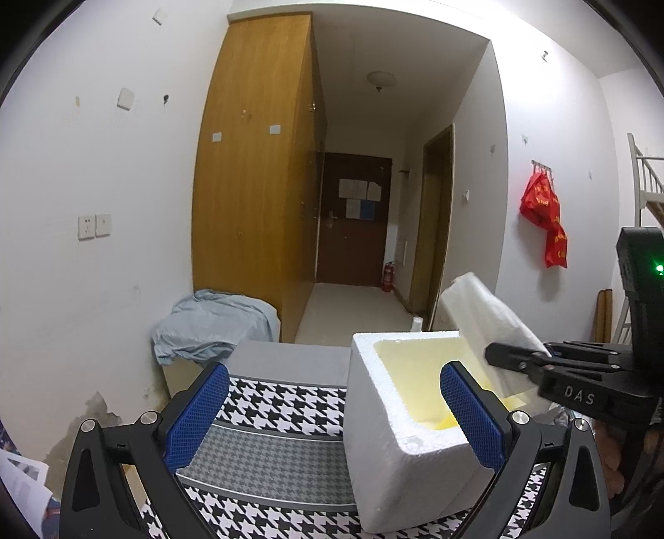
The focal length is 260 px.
Query: What depth would a depth sensor at the camera report for the spot at pixel [340, 473]?
Result: ~0.26 m
Query: How far does the spot at pixel [456, 139] lie from the point of view of this shot?
Result: ~1.78 m
Query: Which has the larger distance to the camera, the spot at pixel [160, 258] or the spot at pixel [410, 241]?
Result: the spot at pixel [410, 241]
Query: Along the viewing direction, how far away is the spot at pixel [394, 313]?
Result: ~2.99 m
Query: Does the gap between the lens and the spot at pixel [198, 263] exceed 3 m?
Result: no
Query: If I'm looking through this camera, how far away is the spot at pixel [267, 219]?
Result: ~1.35 m
Query: What's the length of the vector from the spot at pixel [267, 219] to the spot at pixel [394, 313]?
Result: ~2.08 m
